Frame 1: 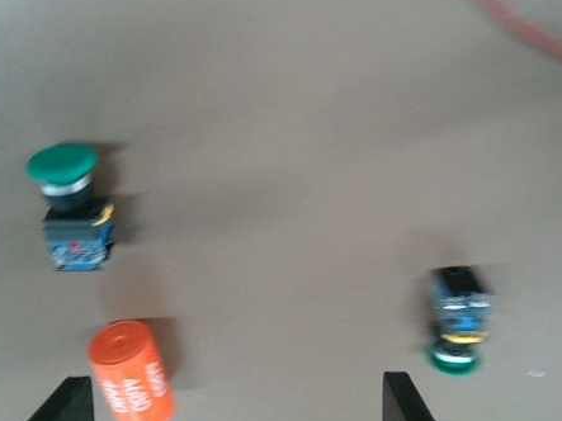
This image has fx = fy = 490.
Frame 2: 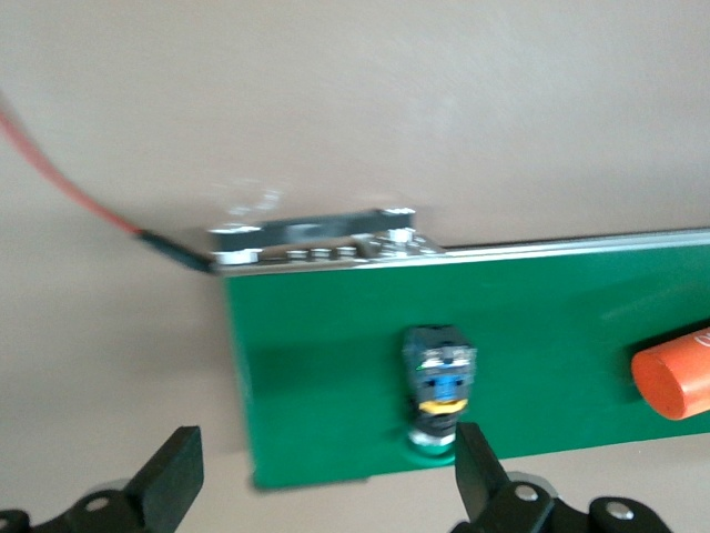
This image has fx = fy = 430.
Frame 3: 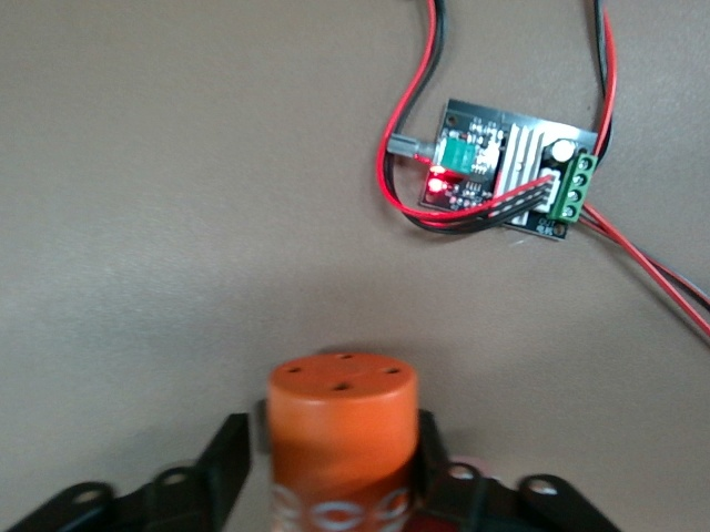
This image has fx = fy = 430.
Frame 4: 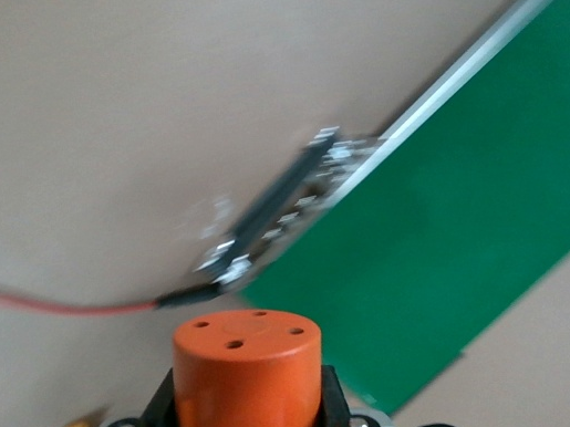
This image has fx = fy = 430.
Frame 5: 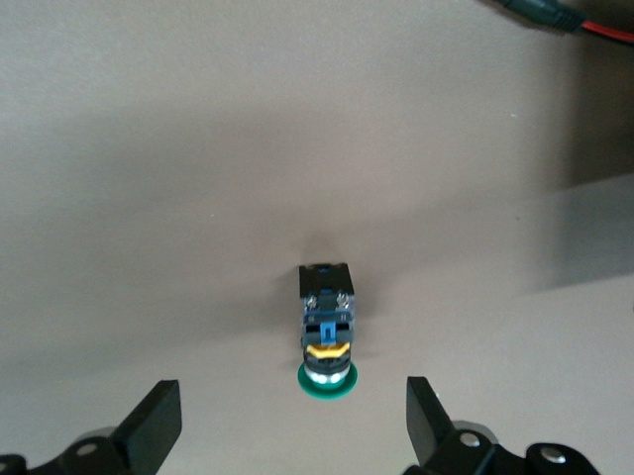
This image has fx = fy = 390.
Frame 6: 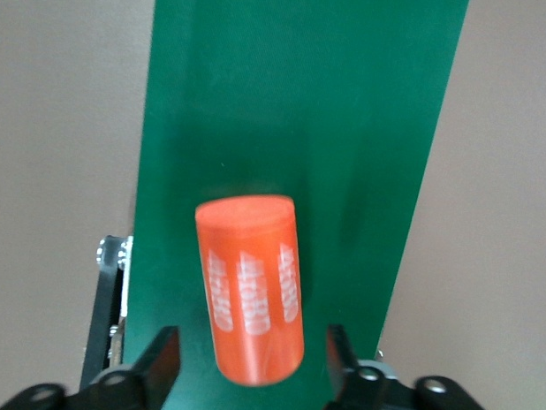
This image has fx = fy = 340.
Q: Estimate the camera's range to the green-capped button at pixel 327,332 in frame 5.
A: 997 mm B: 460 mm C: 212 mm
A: C
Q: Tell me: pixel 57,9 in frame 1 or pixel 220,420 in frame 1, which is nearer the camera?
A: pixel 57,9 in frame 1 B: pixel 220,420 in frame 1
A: A
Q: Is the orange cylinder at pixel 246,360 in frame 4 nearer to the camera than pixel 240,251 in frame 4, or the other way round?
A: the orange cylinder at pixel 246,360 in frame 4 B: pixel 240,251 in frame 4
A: A
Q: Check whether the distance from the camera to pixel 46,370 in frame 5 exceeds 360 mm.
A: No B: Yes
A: A
